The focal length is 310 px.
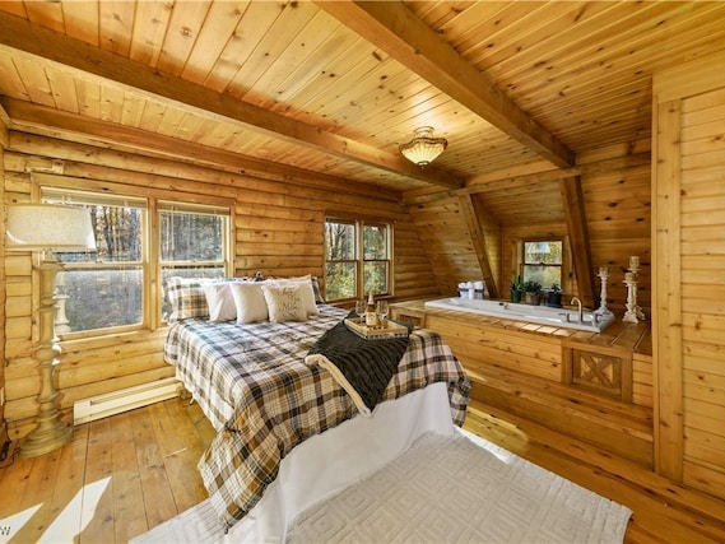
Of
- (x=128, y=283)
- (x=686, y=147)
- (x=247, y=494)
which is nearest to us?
(x=247, y=494)

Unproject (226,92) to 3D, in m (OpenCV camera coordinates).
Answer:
(-0.89, -1.16, 1.98)

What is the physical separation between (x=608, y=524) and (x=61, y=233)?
345 cm

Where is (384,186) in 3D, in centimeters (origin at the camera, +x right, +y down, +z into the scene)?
(30, -125, 465)

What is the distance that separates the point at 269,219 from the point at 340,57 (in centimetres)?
227

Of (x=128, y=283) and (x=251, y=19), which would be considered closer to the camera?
(x=251, y=19)

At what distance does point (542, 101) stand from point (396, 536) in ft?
8.98

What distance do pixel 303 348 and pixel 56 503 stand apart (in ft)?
5.09

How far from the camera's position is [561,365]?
9.02 ft

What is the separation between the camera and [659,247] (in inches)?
78.8

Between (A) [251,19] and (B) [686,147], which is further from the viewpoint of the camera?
(B) [686,147]

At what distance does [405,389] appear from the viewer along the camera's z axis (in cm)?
211

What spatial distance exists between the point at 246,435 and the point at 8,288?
2.38m

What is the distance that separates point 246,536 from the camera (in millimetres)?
1405

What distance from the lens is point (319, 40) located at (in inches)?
60.8

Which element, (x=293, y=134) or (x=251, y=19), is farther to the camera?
(x=293, y=134)

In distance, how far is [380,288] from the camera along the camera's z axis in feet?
16.6

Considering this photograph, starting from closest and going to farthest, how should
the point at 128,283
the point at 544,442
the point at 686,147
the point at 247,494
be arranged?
the point at 247,494, the point at 686,147, the point at 544,442, the point at 128,283

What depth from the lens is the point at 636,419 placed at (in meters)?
2.27

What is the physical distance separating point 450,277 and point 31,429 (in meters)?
5.33

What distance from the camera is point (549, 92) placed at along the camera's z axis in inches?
82.3

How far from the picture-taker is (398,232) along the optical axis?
511cm

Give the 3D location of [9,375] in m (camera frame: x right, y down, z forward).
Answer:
(-2.66, 0.78, 2.22)
